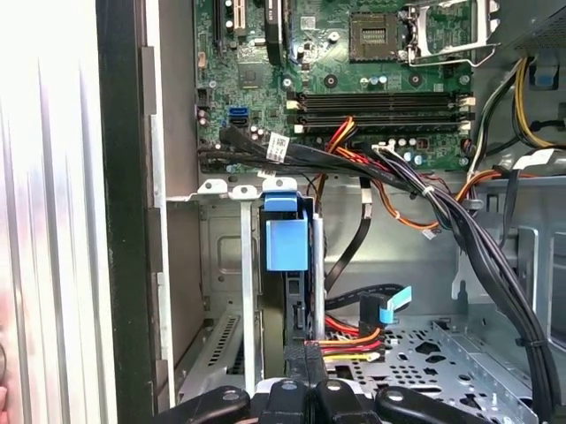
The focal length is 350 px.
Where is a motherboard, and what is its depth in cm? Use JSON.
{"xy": [287, 68], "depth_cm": 31.0}
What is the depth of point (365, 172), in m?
0.255
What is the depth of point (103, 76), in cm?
15.9
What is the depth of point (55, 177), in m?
0.338
